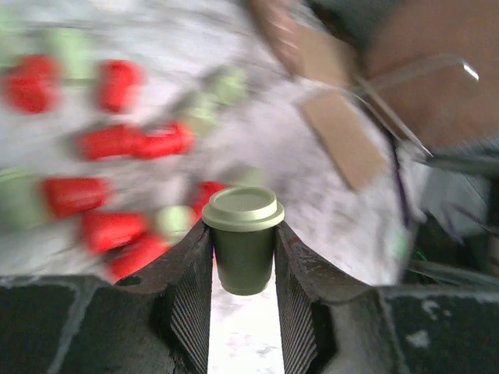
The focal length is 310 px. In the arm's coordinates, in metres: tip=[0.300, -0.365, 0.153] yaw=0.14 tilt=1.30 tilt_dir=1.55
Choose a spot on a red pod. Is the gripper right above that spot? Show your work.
Red pod: pixel (70, 196)
Spot straight below the gripper: (236, 224)
Error right in the picture ≈ -0.075 m
Error up in the picture ≈ 0.039 m
Picture right, in the arm's axes = (cos(yaw), sin(yaw)) = (cos(0.14), sin(0.14)) = (0.990, 0.140)
Picture up, in the arm's axes = (-sin(yaw), cos(yaw)) = (-0.140, 0.990)
Move = error right · picture right + error up · picture up = -0.075 · (0.990, 0.140) + 0.039 · (-0.140, 0.990) = (-0.080, 0.028) m
Target = tip + move = (0.300, -0.365) + (-0.080, 0.028) = (0.220, -0.337) m
Distance to move = √((-0.080)² + 0.028²) = 0.085 m
Lined up (within 0.02 m)? 0.085 ≥ 0.02, so no
